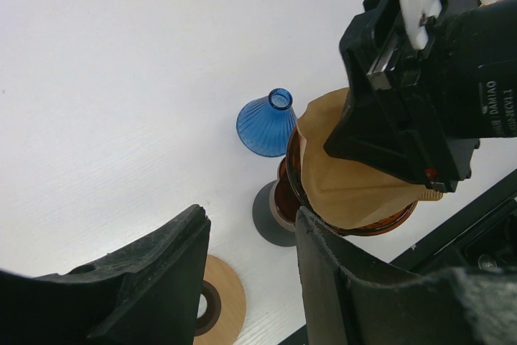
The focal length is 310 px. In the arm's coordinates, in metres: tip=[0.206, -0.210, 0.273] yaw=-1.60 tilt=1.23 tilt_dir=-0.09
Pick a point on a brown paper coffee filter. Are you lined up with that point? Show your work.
Brown paper coffee filter: at (356, 195)
Where the gripper would land if lowered straight down: (223, 257)
Gap right in the picture ≈ 0.076 m
Gap up in the picture ≈ 0.023 m
Picture right, in the arm's axes = (cos(yaw), sin(yaw)) = (cos(-1.60), sin(-1.60)) = (-0.029, -1.000)
Picture up, in the arm's axes = (-sin(yaw), cos(yaw)) = (1.000, -0.029)
Move = gap right * picture right + gap up * picture up = 0.076 * (-0.029, -1.000) + 0.023 * (1.000, -0.029) = (0.021, -0.077) m
Goal = tip + move = (0.206, -0.210) + (0.021, -0.077) = (0.227, -0.287) m
Distance to move = sqrt(0.021^2 + (-0.077)^2) = 0.080 m
Lined up (within 0.02 m)? 0.080 >= 0.02, so no
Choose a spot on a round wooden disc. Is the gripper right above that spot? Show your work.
Round wooden disc: at (221, 277)
Where the gripper would land if lowered straight down: (223, 257)
Gap right in the picture ≈ -0.002 m
Gap up in the picture ≈ -0.024 m
Picture right, in the arm's axes = (cos(yaw), sin(yaw)) = (cos(-1.60), sin(-1.60)) = (-0.029, -1.000)
Picture up, in the arm's axes = (-sin(yaw), cos(yaw)) = (1.000, -0.029)
Move = gap right * picture right + gap up * picture up = -0.002 * (-0.029, -1.000) + (-0.024) * (1.000, -0.029) = (-0.024, 0.003) m
Goal = tip + move = (0.206, -0.210) + (-0.024, 0.003) = (0.182, -0.207) m
Distance to move = sqrt((-0.024)^2 + 0.003^2) = 0.024 m
Lined up (within 0.02 m)? 0.024 >= 0.02, so no
